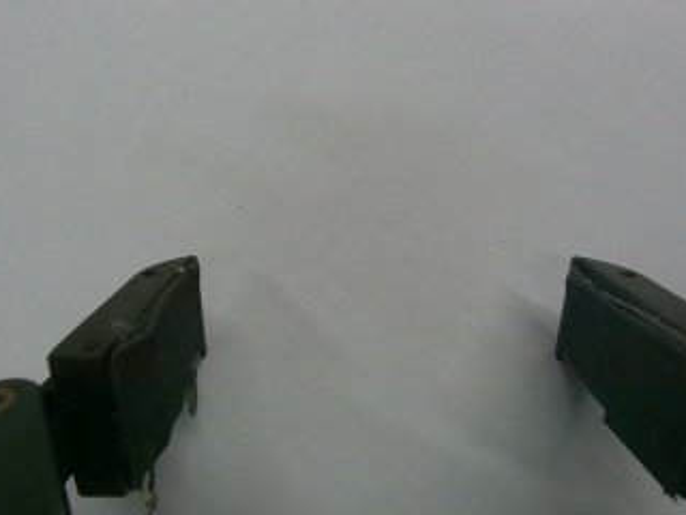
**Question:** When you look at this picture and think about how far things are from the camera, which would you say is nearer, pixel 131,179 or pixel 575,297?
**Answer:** pixel 575,297

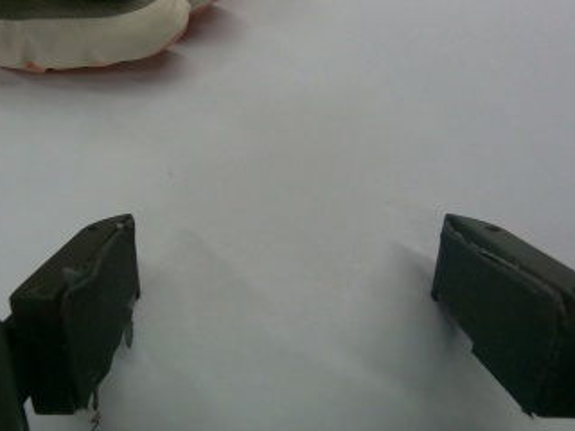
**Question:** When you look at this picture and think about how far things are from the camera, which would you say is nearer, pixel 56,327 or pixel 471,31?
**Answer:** pixel 56,327

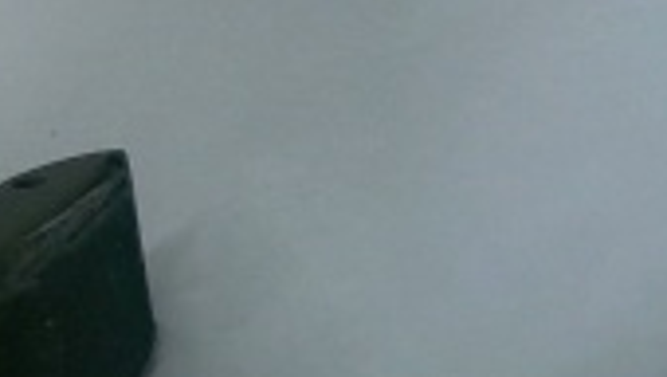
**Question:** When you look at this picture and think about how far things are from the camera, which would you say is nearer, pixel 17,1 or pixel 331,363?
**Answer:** pixel 331,363

